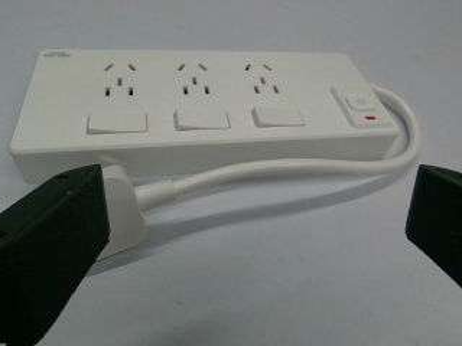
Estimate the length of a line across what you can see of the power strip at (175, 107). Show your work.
Actual size ≈ 20.9 cm
Edges: (19, 118), (375, 95)
Size in the image = √((375 - 19)² + (118 - 95)²) = 357 px
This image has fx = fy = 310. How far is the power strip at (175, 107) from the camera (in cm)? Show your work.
Distance = focal length · actual size / size in the image = 310 · 20.9 / 357 = 18.1 cm
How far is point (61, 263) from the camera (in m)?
0.070
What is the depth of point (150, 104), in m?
0.176
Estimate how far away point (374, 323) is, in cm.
14.3
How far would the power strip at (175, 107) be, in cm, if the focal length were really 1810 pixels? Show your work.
Distance = focal length · actual size / size in the image = 1810 · 20.9 / 357 = 106.0 cm
